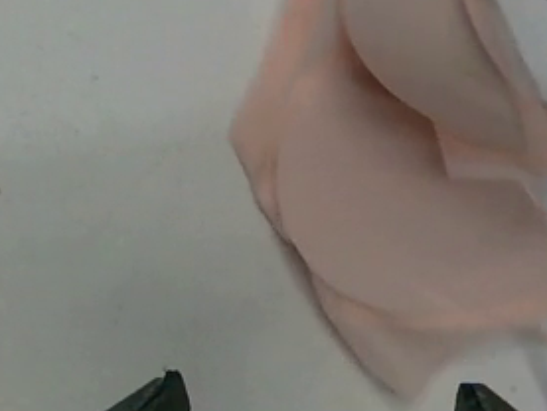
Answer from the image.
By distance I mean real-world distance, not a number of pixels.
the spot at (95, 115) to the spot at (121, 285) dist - 2.8 inches.
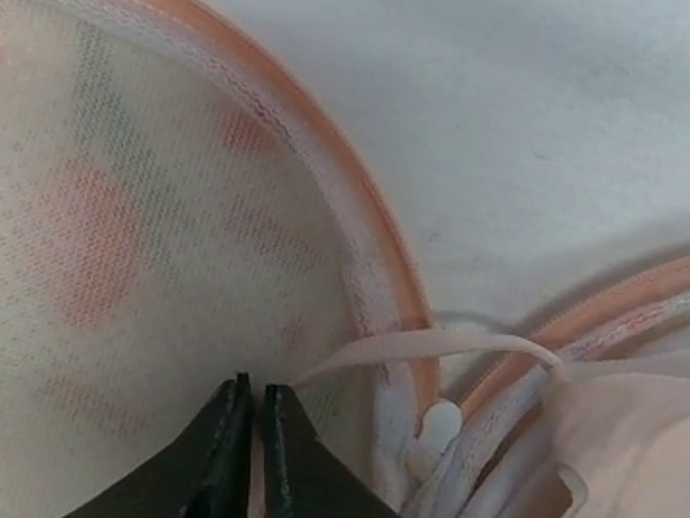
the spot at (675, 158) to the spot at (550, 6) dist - 1.7 inches.
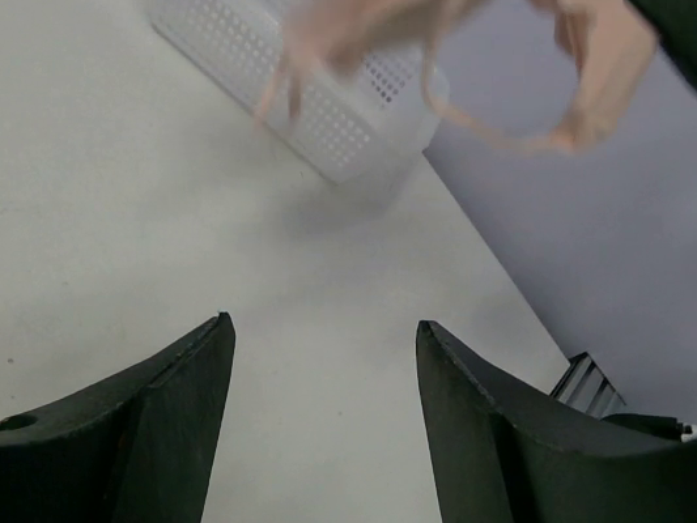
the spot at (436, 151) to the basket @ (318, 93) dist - 13.7 inches.
